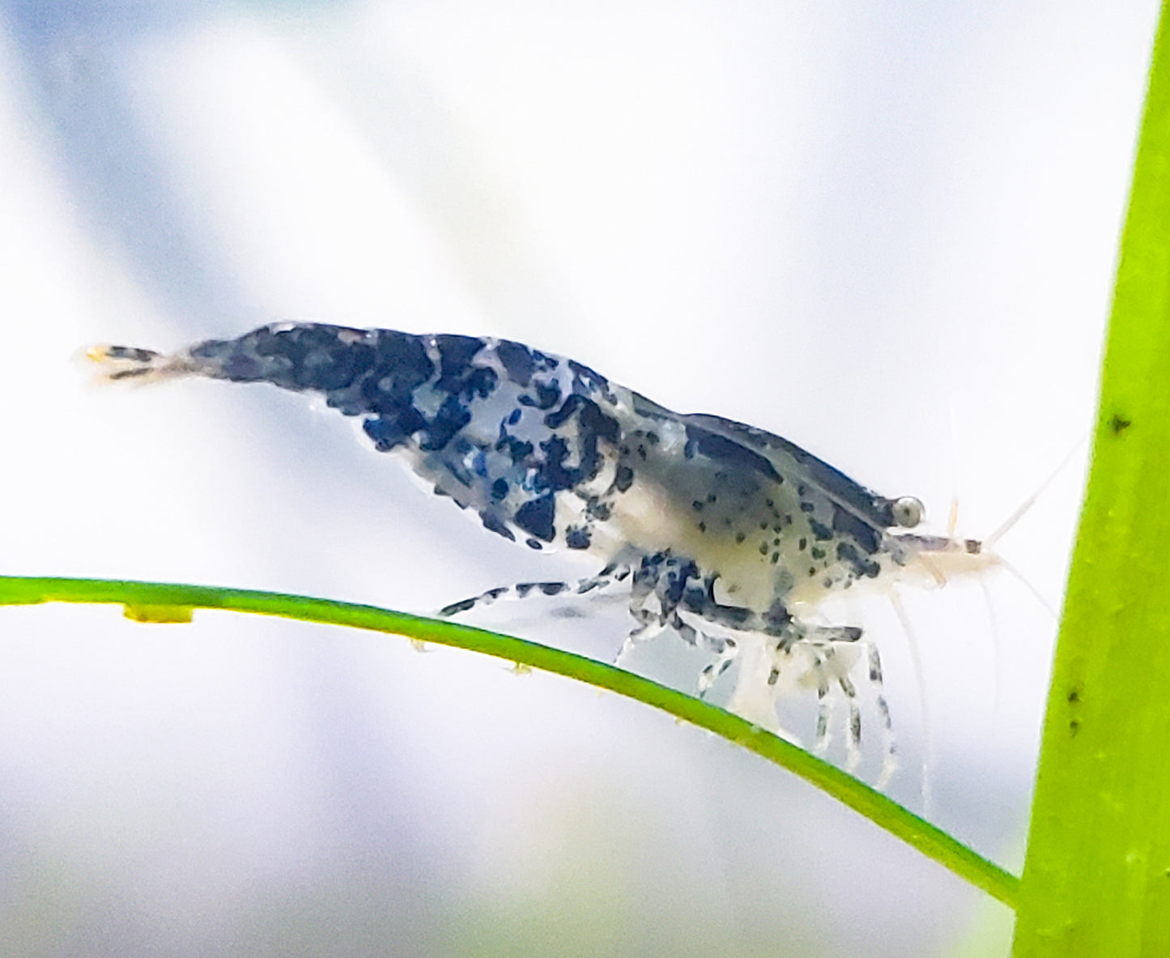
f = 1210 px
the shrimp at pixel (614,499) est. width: 0.5 centimeters
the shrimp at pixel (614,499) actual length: 2.2 centimeters
